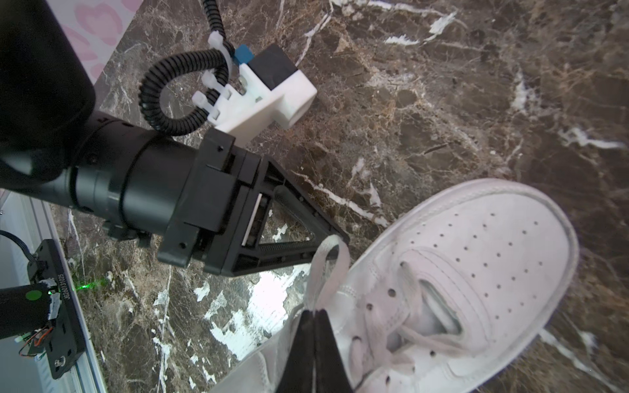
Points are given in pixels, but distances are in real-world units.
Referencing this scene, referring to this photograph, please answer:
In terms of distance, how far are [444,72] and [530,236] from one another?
13.2 centimetres

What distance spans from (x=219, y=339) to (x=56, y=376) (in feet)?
0.98

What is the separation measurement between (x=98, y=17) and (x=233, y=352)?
0.58 metres

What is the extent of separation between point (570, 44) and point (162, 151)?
10.96 inches

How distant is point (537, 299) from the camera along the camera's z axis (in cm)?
12.7

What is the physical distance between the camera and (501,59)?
16.9 centimetres

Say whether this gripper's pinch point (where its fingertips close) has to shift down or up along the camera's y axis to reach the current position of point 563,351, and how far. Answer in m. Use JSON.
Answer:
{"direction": "down", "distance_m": 0.040}

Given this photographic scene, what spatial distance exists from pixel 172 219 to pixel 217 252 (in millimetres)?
26

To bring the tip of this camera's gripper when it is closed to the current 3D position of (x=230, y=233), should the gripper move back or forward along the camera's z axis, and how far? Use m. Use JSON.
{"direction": "forward", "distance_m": 0.021}

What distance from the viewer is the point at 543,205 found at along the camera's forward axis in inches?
5.14

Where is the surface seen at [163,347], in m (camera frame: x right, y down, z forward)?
(-0.179, 0.168, 0.262)

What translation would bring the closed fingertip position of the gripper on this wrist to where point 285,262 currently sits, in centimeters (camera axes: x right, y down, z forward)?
(-1.6, -1.4, 3.9)

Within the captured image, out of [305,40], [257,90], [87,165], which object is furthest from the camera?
[305,40]

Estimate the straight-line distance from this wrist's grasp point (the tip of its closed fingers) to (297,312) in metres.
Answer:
0.06

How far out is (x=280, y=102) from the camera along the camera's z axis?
0.515 ft

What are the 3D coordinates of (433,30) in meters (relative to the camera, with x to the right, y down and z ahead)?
(0.104, -0.135, 0.190)

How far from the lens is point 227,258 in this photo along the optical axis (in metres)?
0.11

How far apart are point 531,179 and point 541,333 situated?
9.6cm

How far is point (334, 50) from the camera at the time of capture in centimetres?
22.3

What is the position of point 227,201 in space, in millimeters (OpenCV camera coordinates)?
(-44, 2, 113)

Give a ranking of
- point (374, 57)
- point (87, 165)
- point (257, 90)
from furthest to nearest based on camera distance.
point (374, 57) > point (257, 90) > point (87, 165)

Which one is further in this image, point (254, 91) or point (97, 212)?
point (254, 91)

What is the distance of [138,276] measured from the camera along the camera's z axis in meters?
0.29

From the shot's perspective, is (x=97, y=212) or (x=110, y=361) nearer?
(x=97, y=212)

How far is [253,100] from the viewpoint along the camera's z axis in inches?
5.90

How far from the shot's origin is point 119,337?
29.3 cm

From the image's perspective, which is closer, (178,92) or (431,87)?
(431,87)
